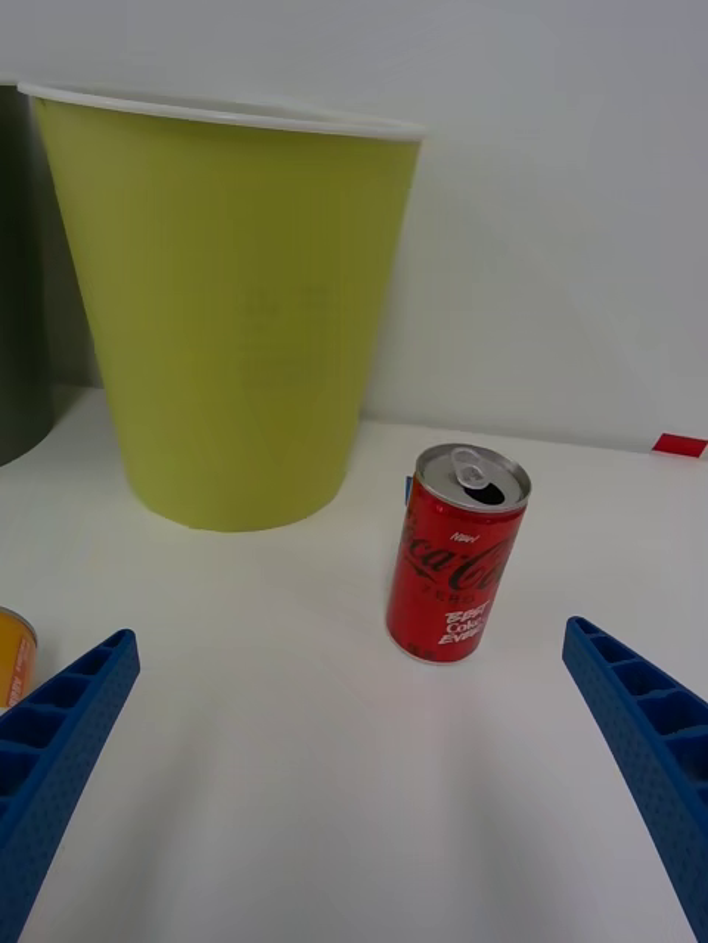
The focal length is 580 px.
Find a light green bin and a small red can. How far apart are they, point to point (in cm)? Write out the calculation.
Light green bin: pixel (238, 295), depth ≈ 27.3 cm
Small red can: pixel (455, 557), depth ≈ 25.5 cm
Difference across the image ≈ 15.7 cm
Depth difference = 27.3 − 25.5 = 1.8 cm
Distance = √(difference across the image² + depth difference²) = √(15.7² + 1.8²) = 15.8 cm
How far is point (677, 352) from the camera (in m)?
0.474
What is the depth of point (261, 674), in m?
0.283
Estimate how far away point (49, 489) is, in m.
0.383
